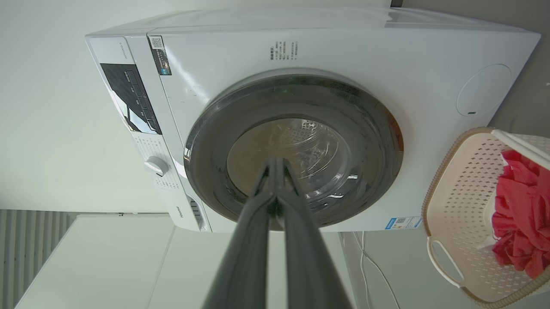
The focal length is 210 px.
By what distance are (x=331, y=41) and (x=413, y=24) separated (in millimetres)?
147

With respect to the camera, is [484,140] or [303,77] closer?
[303,77]

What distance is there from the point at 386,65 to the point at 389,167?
220 mm

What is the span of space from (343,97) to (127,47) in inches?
15.24

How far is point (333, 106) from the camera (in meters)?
0.384

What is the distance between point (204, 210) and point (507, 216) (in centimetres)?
71.8

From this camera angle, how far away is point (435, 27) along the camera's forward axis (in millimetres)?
346

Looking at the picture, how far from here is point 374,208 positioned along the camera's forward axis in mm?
643

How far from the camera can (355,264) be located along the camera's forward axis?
1324 mm

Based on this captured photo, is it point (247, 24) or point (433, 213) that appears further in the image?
point (433, 213)

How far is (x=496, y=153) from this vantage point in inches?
16.51

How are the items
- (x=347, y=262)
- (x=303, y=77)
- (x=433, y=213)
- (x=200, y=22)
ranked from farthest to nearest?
1. (x=347, y=262)
2. (x=433, y=213)
3. (x=200, y=22)
4. (x=303, y=77)

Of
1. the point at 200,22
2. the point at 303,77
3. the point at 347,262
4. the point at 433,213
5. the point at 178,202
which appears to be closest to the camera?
the point at 303,77

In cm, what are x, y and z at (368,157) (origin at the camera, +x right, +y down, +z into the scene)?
(21.3, 1.1, 47.1)

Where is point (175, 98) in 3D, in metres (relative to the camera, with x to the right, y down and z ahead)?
(-0.191, -0.108, 0.422)

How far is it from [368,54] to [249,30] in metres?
0.207

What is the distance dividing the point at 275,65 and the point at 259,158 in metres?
0.251

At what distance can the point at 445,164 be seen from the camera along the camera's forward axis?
0.452 metres

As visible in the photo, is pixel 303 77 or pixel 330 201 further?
pixel 330 201

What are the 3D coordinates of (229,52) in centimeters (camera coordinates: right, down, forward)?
(-7.3, -17.1, 36.2)

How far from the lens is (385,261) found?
1016 mm

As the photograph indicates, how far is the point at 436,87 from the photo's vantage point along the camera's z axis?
0.406 meters

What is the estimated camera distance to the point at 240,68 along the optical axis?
0.379 m
